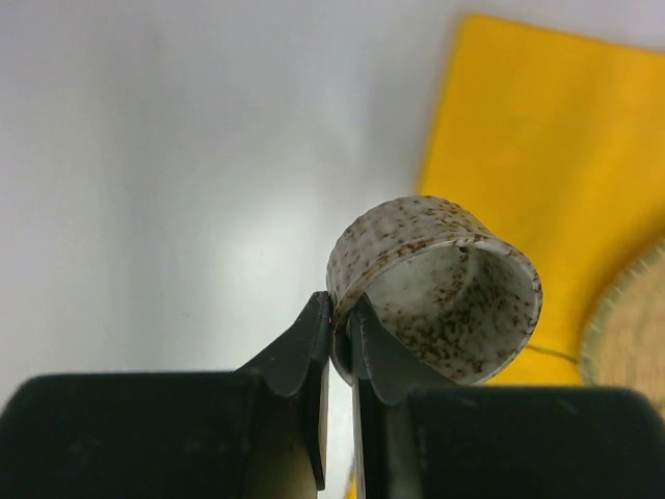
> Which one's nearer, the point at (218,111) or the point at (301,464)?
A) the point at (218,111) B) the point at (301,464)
B) the point at (301,464)
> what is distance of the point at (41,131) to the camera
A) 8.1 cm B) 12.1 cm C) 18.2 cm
C) 18.2 cm
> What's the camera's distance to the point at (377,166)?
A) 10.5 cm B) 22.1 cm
B) 22.1 cm
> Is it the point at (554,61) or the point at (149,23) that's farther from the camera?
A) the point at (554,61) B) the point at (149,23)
A) the point at (554,61)
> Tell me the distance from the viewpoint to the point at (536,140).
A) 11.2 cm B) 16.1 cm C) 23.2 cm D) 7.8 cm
C) 23.2 cm
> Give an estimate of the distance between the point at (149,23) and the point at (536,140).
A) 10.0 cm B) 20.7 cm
B) 20.7 cm
